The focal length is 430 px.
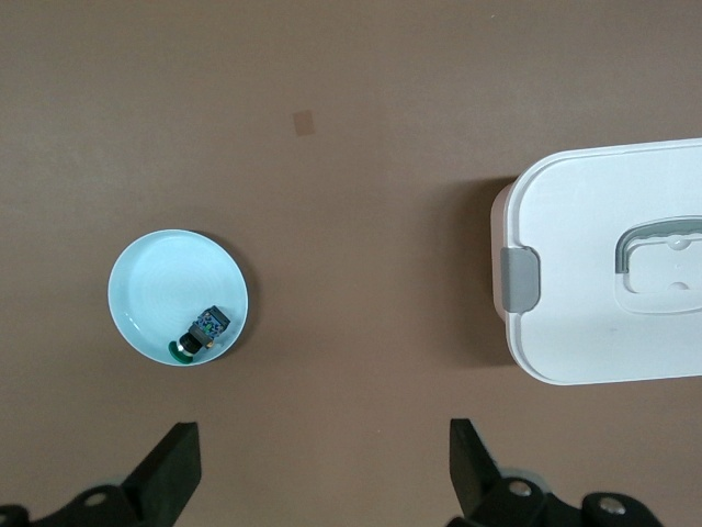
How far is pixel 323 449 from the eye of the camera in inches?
24.06

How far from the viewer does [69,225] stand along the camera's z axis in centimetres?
56.0

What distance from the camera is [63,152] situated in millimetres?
544

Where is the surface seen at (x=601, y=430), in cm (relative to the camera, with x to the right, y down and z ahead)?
(35.4, 23.3, 60.4)

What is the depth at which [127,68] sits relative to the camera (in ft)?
1.73

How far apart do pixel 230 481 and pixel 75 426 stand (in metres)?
0.24

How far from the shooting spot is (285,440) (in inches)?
23.97

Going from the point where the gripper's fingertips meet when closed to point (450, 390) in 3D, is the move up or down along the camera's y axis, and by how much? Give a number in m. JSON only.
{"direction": "down", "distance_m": 0.109}

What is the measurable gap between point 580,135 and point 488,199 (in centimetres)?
14.0

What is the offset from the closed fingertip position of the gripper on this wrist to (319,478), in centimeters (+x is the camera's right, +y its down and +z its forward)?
(-4.0, 24.4, 45.4)

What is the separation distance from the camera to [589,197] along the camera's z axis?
406 millimetres

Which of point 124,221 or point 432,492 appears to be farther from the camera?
point 432,492

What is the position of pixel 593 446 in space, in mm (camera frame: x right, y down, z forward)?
(346, 257, 608)

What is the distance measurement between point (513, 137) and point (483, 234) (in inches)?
5.03

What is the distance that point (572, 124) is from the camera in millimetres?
536

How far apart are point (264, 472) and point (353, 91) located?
1.779ft

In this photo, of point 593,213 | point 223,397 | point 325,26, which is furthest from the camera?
point 223,397

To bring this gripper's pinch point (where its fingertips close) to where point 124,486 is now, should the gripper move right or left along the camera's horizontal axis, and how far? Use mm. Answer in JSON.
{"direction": "left", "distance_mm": 51}

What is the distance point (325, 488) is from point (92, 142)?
1.878 feet

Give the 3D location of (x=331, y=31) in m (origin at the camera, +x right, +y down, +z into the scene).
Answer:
(-0.028, -0.291, 0.519)

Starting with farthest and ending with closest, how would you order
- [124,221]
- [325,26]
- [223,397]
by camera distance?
[223,397] → [124,221] → [325,26]

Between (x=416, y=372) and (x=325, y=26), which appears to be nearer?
(x=325, y=26)

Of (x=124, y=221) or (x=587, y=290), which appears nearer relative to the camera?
(x=587, y=290)

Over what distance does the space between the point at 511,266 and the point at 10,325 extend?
0.66 metres

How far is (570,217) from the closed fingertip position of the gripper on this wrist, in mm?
346

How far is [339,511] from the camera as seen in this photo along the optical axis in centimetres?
62.7

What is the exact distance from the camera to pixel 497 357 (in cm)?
58.7
